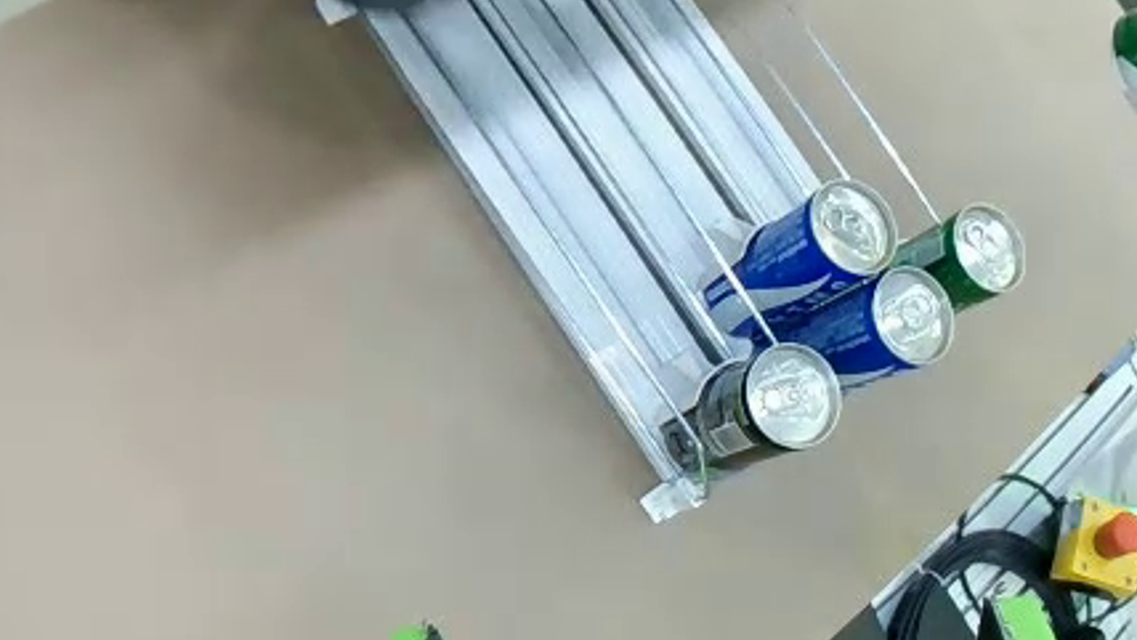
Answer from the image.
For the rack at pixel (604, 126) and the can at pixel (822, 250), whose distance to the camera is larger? rack
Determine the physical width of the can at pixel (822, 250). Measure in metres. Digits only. 0.050
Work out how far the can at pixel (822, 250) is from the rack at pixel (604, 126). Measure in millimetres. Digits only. 192
